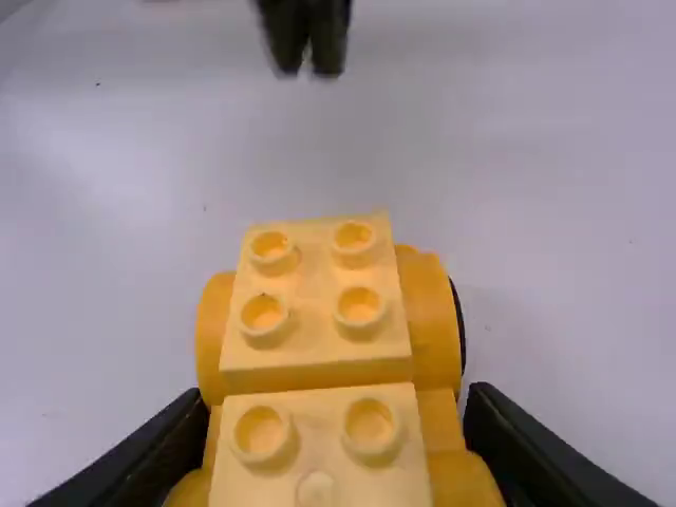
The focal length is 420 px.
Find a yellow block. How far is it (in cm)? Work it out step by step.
Position in the image: (426, 287)
Edges: (422, 254), (441, 387)
Span in pixels = sqrt((441 - 422)^2 + (387 - 254)^2) = 134 px
Actual span: about 2.9 cm
Depth = focal length * actual span / span in pixels = 420 * 2.9 / 134 = 9.1 cm
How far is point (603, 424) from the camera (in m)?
0.095
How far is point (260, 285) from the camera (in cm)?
8.0
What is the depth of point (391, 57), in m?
0.217
